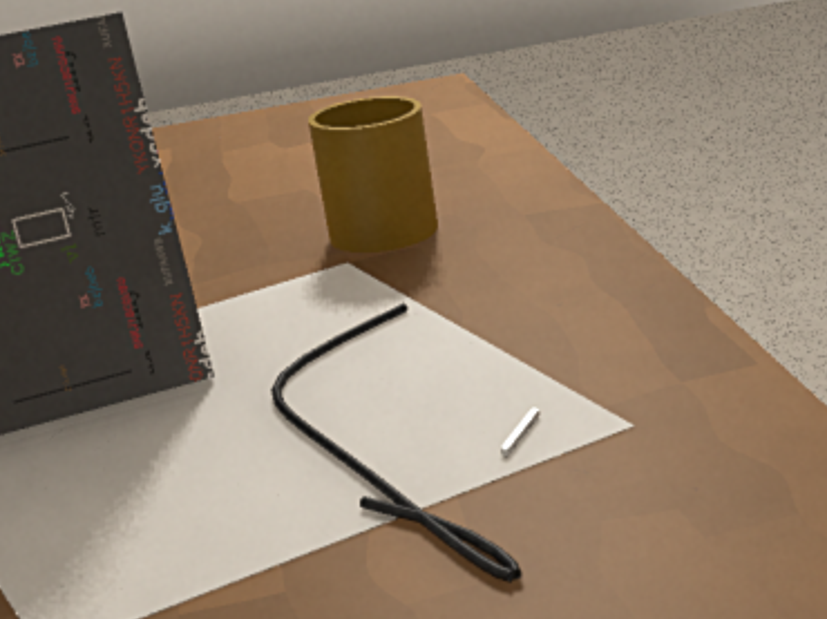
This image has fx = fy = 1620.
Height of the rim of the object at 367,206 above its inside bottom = 75 mm
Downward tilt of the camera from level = 21°
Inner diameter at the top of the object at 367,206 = 61 mm
